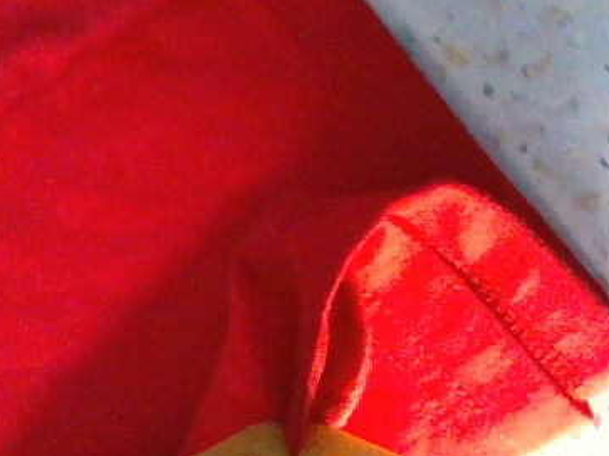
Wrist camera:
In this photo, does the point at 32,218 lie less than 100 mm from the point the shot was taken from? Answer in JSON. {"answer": false}
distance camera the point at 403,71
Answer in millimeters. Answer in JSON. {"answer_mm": 123}
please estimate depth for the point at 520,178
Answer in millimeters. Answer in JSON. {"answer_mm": 124}
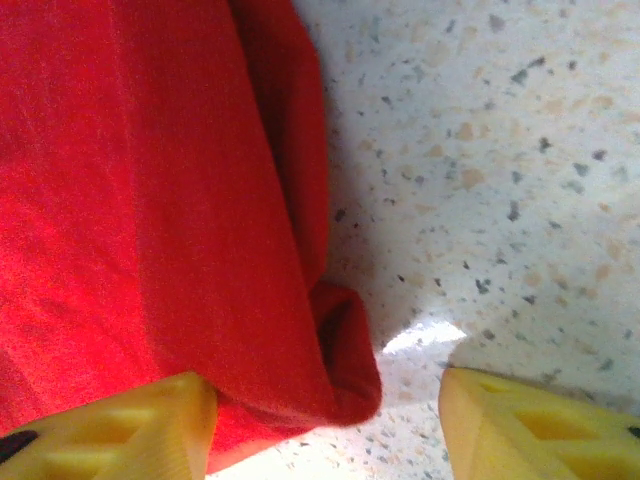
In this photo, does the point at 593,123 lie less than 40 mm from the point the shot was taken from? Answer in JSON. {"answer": false}
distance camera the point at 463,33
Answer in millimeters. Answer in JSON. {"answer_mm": 68}
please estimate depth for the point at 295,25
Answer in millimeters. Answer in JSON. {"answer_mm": 78}
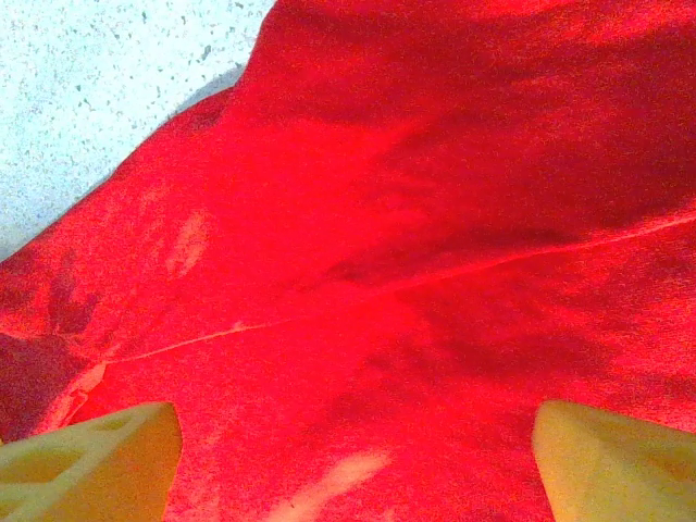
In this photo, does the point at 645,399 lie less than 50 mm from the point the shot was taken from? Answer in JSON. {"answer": false}
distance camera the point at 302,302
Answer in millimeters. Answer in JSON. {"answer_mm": 180}
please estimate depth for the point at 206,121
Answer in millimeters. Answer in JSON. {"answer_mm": 172}
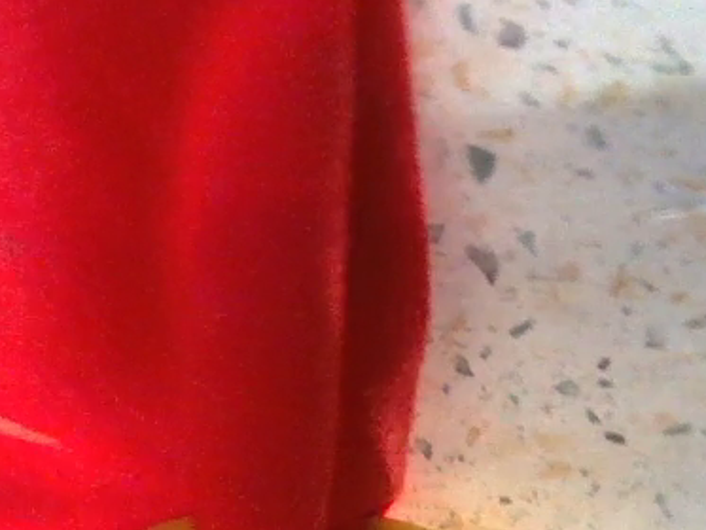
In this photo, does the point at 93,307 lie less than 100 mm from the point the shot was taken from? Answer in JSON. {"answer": true}
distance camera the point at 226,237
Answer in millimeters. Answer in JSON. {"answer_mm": 72}
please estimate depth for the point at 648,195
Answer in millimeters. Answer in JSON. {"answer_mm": 66}
